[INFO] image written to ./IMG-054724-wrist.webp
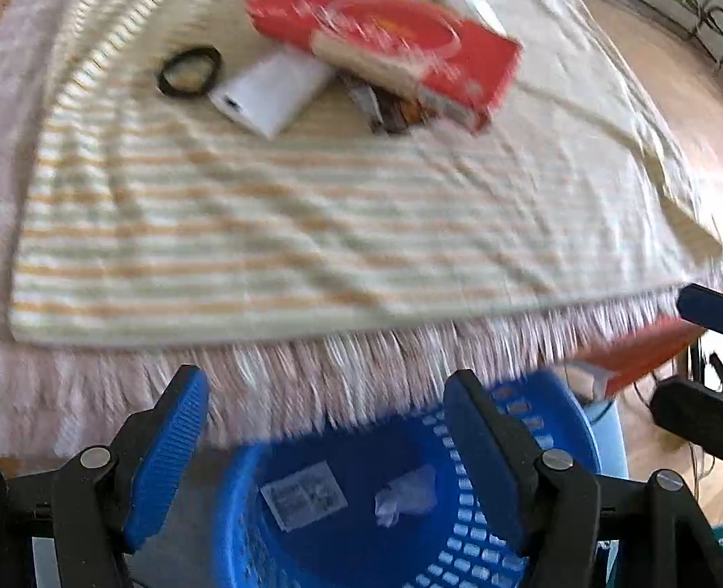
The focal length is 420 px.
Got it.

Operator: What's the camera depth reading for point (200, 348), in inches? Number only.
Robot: 6.2
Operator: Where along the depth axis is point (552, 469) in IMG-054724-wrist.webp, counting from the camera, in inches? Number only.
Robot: 2.9
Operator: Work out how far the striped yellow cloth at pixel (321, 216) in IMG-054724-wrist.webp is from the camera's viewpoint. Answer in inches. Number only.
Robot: 7.4
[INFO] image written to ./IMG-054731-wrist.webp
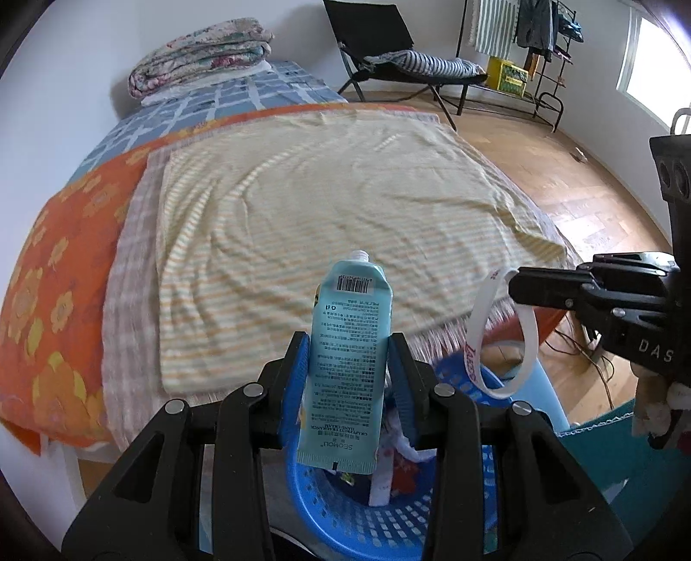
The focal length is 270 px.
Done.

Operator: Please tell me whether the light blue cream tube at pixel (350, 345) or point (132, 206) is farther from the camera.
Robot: point (132, 206)
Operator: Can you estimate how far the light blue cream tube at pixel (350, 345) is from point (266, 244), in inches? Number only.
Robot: 7.3
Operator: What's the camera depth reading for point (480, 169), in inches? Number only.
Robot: 16.6
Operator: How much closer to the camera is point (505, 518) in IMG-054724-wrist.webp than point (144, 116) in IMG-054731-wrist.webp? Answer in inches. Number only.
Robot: 25.5
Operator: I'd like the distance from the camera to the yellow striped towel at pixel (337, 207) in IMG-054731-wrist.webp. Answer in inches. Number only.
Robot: 12.2
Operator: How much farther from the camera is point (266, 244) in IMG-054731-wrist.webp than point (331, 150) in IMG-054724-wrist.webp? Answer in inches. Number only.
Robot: 2.7
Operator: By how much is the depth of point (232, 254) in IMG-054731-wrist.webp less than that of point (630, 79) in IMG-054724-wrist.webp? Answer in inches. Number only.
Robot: 4.6
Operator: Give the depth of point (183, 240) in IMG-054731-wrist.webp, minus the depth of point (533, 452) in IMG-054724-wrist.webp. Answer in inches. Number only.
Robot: 7.2
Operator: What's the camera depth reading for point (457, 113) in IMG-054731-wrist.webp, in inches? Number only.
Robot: 59.8
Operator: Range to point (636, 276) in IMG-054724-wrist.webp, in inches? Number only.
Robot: 9.6
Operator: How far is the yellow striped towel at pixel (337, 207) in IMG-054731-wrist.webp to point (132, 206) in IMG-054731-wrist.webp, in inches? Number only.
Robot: 12.8
